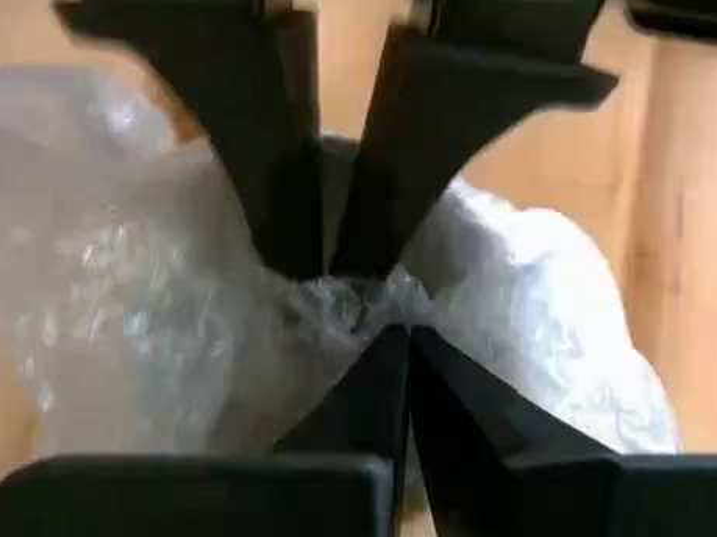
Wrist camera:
Input: From the camera, how far is the spot at pixel (44, 50)? Answer in cm. Digits only.
Output: 18.1
Input: Please report the distance between the lens and the spot at pixel (89, 309). Answer in cm. Digits only.
Output: 13.6
Input: Which of the spot at pixel (463, 77) and the spot at pixel (713, 245) is at the front, depth-wise?
Output: spot at pixel (463, 77)
